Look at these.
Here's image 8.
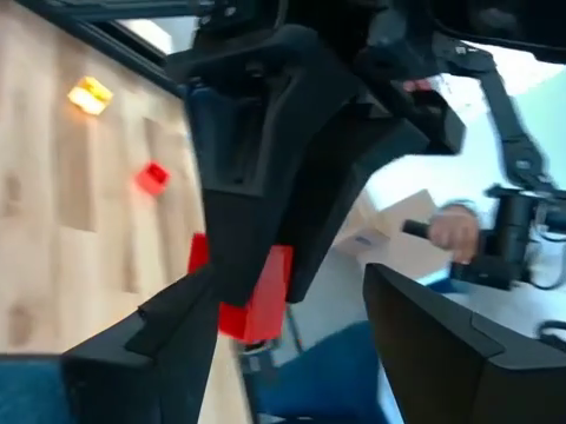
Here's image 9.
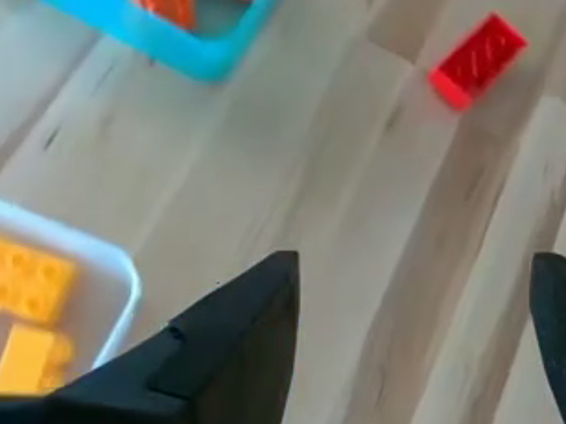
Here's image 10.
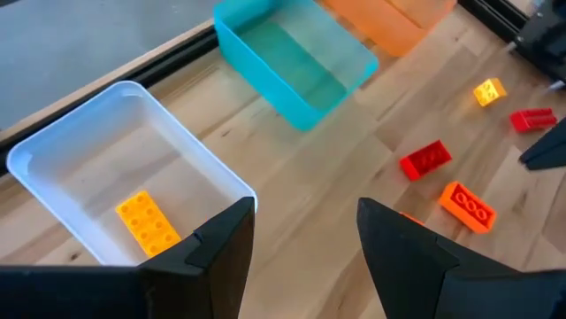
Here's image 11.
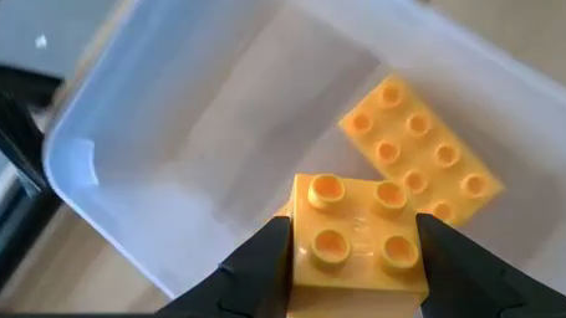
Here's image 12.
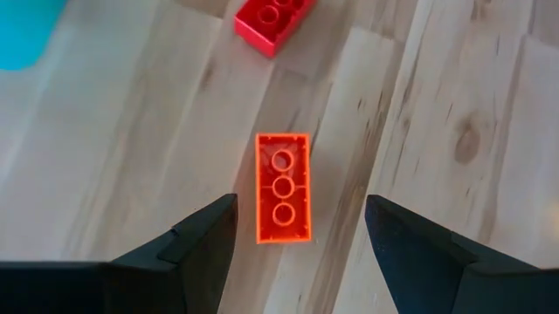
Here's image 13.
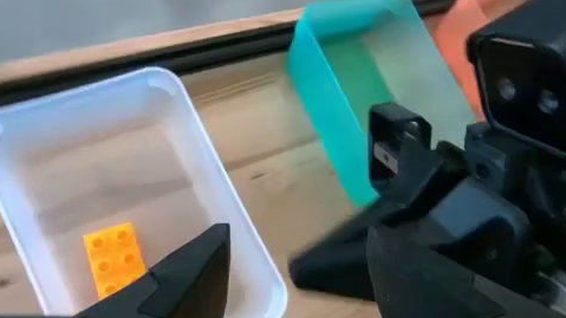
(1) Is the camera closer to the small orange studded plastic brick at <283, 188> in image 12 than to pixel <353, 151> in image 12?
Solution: yep
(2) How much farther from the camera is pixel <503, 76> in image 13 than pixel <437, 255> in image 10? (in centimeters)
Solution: 7.8 cm
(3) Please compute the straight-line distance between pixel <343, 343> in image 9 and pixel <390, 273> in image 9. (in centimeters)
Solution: 4.9 cm
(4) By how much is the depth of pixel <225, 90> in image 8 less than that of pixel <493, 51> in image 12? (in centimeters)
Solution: 9.7 cm
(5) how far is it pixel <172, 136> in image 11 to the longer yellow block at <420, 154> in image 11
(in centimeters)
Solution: 12.7 cm
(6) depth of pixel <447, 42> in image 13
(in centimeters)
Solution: 47.0 cm
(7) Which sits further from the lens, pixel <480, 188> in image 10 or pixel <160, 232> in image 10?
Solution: pixel <480, 188> in image 10
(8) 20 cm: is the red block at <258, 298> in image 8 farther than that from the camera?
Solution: nope
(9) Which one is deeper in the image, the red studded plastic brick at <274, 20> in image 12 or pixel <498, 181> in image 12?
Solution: pixel <498, 181> in image 12
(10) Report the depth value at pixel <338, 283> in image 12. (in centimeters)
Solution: 18.9 cm
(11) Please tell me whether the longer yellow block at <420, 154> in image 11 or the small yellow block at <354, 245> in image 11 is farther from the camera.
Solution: the longer yellow block
